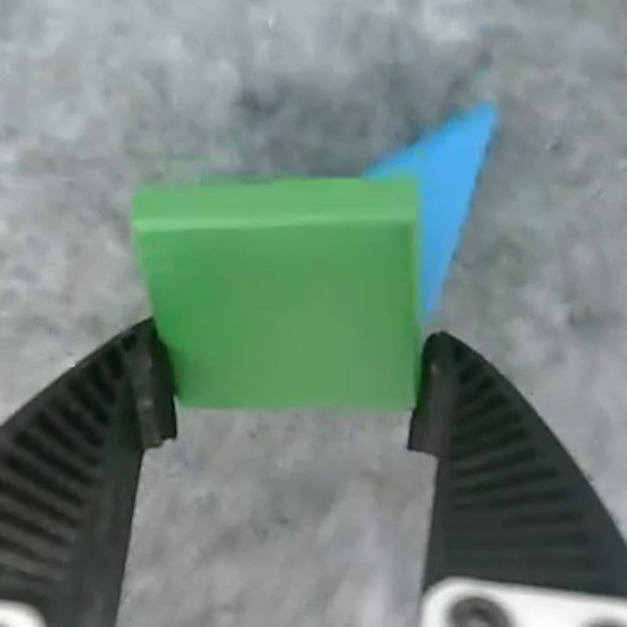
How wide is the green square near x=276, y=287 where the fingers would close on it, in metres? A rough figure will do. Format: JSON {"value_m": 0.04}
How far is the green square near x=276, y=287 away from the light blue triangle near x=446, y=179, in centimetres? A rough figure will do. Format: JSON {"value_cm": 3}
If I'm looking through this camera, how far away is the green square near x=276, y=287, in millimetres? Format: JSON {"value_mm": 109}
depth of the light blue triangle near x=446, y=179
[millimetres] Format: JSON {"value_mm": 121}
